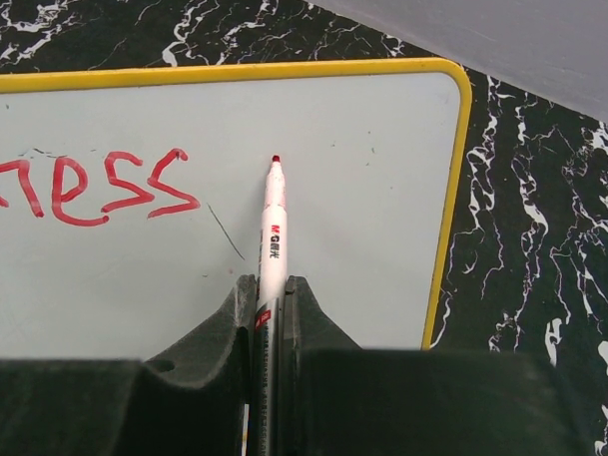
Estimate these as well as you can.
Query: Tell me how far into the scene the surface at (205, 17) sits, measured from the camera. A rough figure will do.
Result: 47 centimetres
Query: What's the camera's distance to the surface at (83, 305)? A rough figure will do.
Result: 19 centimetres
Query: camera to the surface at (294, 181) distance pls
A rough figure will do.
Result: 19 centimetres
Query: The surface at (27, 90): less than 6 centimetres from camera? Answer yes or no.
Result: no
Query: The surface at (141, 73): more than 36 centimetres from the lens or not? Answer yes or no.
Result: no
